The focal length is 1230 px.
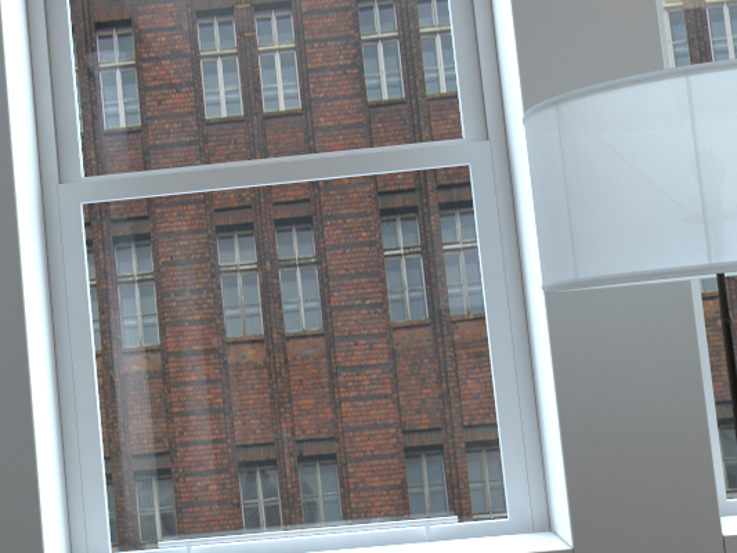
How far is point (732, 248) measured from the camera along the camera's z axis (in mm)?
2187

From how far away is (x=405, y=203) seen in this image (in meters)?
3.74

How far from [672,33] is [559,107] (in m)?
1.62

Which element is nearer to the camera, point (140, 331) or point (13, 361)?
point (13, 361)

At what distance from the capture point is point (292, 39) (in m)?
3.79

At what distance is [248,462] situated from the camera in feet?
12.1

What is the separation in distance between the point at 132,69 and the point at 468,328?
1.31 metres

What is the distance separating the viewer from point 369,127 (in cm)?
379

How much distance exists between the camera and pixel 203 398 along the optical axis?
3698 mm

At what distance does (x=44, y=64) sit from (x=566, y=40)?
157 cm

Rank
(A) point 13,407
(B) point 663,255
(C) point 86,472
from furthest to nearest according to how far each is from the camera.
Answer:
(C) point 86,472
(A) point 13,407
(B) point 663,255

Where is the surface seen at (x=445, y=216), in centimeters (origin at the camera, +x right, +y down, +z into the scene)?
(23, -18, 375)

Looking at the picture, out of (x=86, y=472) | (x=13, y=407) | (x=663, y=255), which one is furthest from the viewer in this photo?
(x=86, y=472)

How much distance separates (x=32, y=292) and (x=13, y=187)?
1.03ft

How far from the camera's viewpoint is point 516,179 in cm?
366

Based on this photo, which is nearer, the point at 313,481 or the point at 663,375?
the point at 663,375

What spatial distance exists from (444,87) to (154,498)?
5.04 feet

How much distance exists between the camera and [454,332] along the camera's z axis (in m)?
3.73

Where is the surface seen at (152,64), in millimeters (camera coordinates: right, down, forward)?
(-673, -664, 3772)

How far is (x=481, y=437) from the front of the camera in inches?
147

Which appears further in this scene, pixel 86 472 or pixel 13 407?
pixel 86 472

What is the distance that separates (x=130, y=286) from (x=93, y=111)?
567 millimetres

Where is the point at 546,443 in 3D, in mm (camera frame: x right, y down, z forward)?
(510, 479, 3619)
